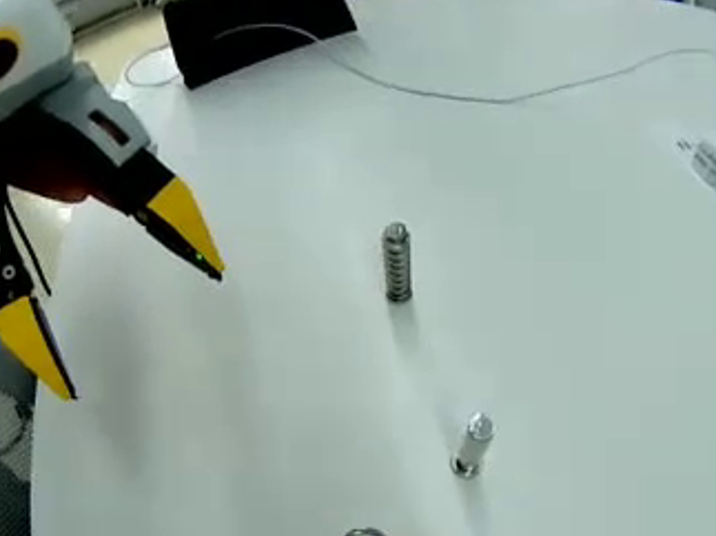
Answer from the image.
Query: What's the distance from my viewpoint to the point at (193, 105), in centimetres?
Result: The depth of the point at (193, 105) is 48.7 centimetres.
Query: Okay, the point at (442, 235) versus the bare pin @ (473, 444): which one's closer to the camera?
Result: Comparing the point at (442, 235) and the bare pin @ (473, 444), the smaller distance from the camera belongs to the bare pin @ (473, 444).
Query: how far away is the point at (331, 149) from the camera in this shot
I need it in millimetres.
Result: The z-distance from the camera to the point at (331, 149) is 391 millimetres.
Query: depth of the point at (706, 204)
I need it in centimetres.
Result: The point at (706, 204) sits 32.0 centimetres from the camera.
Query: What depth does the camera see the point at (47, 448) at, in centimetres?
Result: The point at (47, 448) has a depth from the camera of 24.4 centimetres.
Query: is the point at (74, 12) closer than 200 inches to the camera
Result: yes
